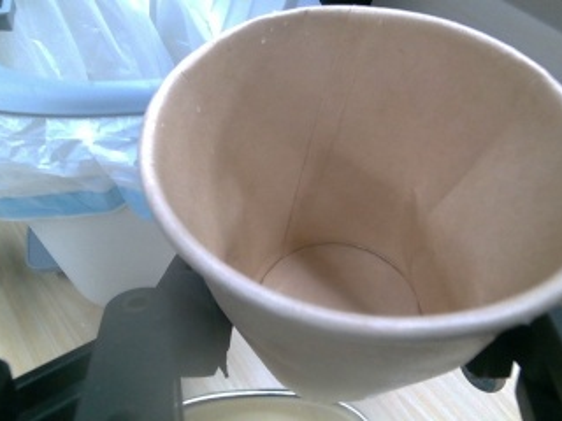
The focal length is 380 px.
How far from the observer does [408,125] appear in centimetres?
9.8

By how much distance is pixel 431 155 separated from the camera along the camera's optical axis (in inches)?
3.85

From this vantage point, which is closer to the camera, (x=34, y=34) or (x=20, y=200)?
(x=20, y=200)

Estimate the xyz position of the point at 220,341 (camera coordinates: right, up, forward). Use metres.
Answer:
(-0.012, -0.026, 0.076)

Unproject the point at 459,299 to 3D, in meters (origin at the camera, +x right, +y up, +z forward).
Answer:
(0.044, -0.022, 0.092)

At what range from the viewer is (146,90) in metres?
0.170

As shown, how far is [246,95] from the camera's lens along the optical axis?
8.9cm

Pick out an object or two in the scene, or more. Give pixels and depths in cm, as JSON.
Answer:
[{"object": "cup", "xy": [381, 211], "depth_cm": 13.2}]

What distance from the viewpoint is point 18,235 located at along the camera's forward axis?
0.390m

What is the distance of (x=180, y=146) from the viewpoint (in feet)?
0.239

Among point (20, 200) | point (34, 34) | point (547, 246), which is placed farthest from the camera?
point (34, 34)

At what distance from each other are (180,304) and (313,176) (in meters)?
0.069

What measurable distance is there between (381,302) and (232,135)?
3.23 inches

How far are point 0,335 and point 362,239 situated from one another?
0.338 meters

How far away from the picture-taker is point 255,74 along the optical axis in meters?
0.088

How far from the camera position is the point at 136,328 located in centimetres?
6.3

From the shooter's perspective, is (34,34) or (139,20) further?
(139,20)

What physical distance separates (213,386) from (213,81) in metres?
0.307
